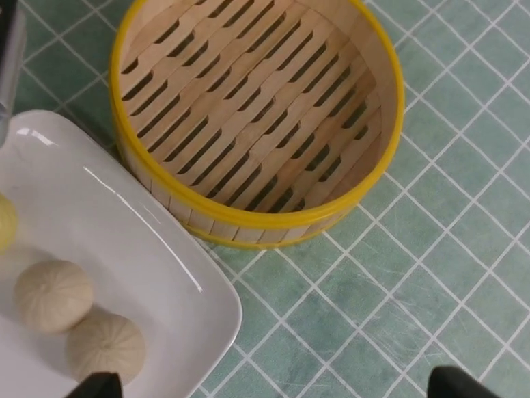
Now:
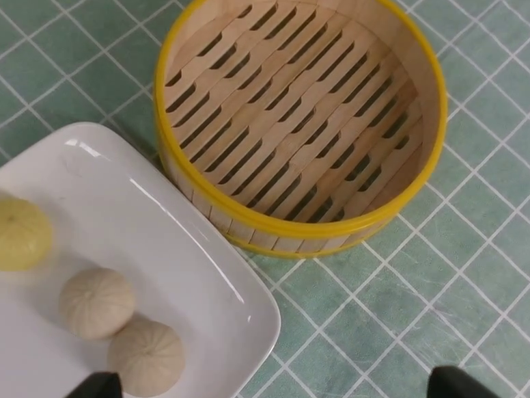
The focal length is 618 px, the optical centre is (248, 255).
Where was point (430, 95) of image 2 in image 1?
[389, 85]
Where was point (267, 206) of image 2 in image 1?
[227, 197]
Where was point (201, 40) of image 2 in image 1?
[158, 27]
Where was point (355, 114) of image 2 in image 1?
[315, 104]
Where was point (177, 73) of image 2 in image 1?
[134, 60]
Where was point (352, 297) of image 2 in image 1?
[314, 288]
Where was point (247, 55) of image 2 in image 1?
[205, 43]
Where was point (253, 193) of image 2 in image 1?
[213, 184]
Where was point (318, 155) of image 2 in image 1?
[278, 145]
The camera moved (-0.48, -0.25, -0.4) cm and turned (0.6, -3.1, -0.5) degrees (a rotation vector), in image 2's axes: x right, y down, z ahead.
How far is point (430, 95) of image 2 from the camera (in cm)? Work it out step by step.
Match in image 1: (389, 85)
Lens distortion: small
Corrected for the turn = (389, 85) rotated by (-0.6, 3.1, 0.5) degrees = (426, 91)
Disparity in x = 426 - 430 = -4 px, too small to triangulate
Estimated depth ≈ 49.2 cm
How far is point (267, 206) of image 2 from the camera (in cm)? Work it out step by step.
Match in image 1: (227, 197)
Lens distortion: small
Corrected for the turn = (227, 197) rotated by (-0.6, 3.1, 0.5) degrees = (261, 204)
Disparity in x = 261 - 267 = -6 px, too small to triangulate
Estimated depth ≈ 48.2 cm
